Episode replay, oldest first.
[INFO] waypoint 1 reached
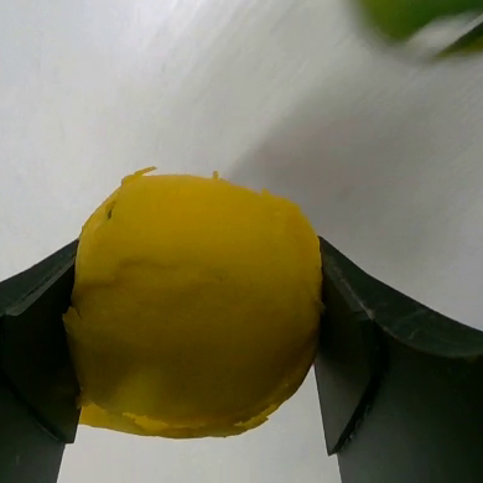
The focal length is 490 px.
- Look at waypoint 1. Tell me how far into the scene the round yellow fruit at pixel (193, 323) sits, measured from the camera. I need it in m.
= 0.101
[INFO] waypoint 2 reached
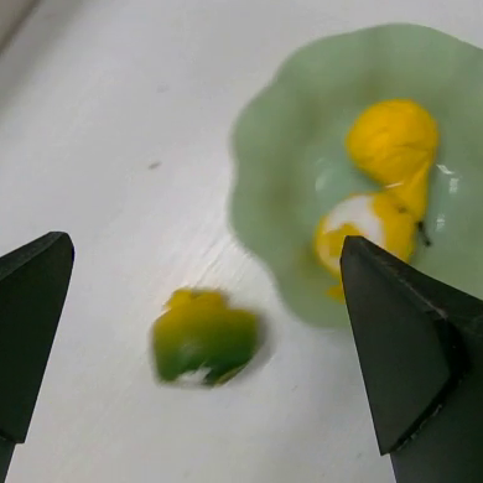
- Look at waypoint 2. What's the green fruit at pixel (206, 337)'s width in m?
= 0.081
